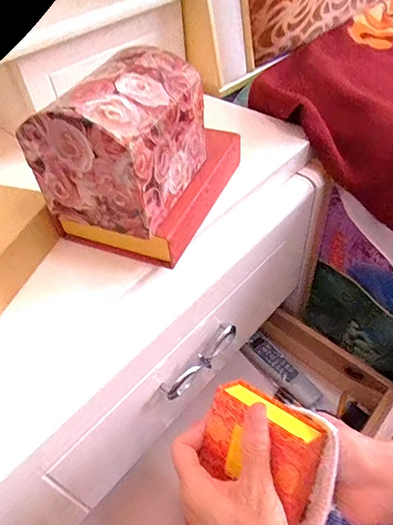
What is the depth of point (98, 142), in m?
0.281
